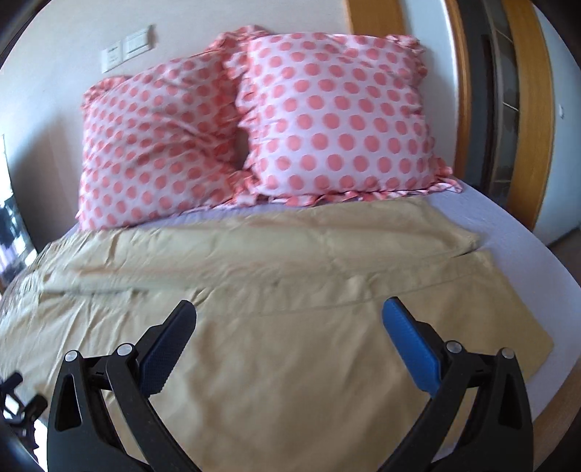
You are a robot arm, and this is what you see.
How far does the camera sit from the spot at pixel [217, 60] in centimetres? Use a full sentence.
The camera is separated from the spot at pixel [217, 60] by 36.3 centimeters.
Looking from the camera, how much further away is the spot at pixel [214, 112] than the spot at pixel [344, 103] in centimetres? Use a full sentence.
Along the optical axis, the spot at pixel [214, 112] is offset behind the spot at pixel [344, 103] by 9.6 centimeters.
What's the depth of the spot at pixel [244, 351] in this frame in centimetres? Use a full sentence.
In camera coordinates, the spot at pixel [244, 351] has a depth of 16.3 centimeters.
I need to know which is nearer the camera, the spot at pixel [315, 375] or the spot at pixel [176, 323]. Use a full sentence.
Looking at the spot at pixel [315, 375] and the spot at pixel [176, 323], what sits nearer the lens is the spot at pixel [176, 323].
How far off is the spot at pixel [406, 399] from whoever took this picture in centimetres? Use a full sentence.
The spot at pixel [406, 399] appears at a camera distance of 11.0 centimeters.
Please compute the straight-line distance between the spot at pixel [315, 375] and the spot at pixel [217, 60]. Use centimetres. Use a full sentence.
Taking depth into account, the spot at pixel [315, 375] and the spot at pixel [217, 60] are 56.6 centimeters apart.
